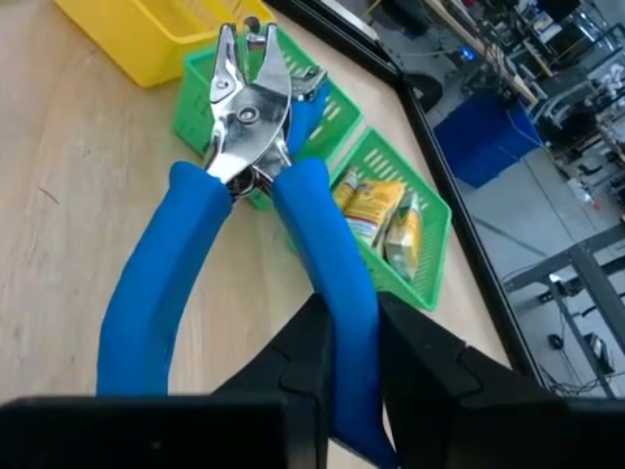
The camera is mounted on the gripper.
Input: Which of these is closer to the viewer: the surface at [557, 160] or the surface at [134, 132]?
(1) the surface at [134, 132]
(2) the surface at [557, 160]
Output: 1
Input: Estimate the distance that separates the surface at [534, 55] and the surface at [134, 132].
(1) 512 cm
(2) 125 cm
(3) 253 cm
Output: 1
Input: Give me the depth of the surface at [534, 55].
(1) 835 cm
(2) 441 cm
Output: 2
